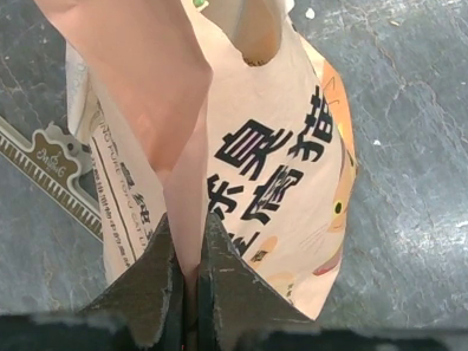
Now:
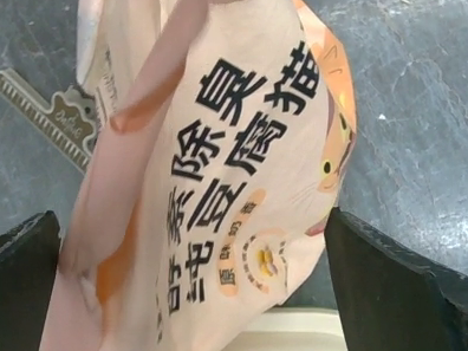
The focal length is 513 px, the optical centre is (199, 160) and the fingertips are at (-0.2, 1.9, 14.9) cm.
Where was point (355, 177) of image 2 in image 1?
[352, 206]
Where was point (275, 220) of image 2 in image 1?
[285, 264]
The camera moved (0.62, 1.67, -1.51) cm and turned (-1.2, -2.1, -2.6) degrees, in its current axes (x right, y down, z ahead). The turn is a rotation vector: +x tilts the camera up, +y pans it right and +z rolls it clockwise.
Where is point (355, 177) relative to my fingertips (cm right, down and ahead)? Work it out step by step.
Match in image 1: (352, 206)
Lens distortion: small
Corrected for the turn = (352, 206) rotated by (1.2, 2.1, 2.6) degrees = (370, 203)
Disparity in y = 203 - 177 = 26 px
Pixels from centre = 203 - 160 = 43 px
Depth = (focal length * move down - pixels from centre * move ahead) / disparity = (513 * 1.67 - 43 * (-1.51)) / 26 = (856.71 - (-64.93)) / 26 = 921.64 / 26 = 35.4 cm
Right of the camera = (x - centre x) * depth / focal length = (355 - 199) * 35.4 / 513 = 10.8 cm
Down from the camera = (y - centre y) * depth / focal length = (177 - 160) * 35.4 / 513 = 1.2 cm
Offset = (right, down, depth) - fingertips = (10.8, 1.2, 35.4) - (-0.2, 1.9, 14.9) = (11.0, -0.7, 20.5) cm
Between the fingers? no
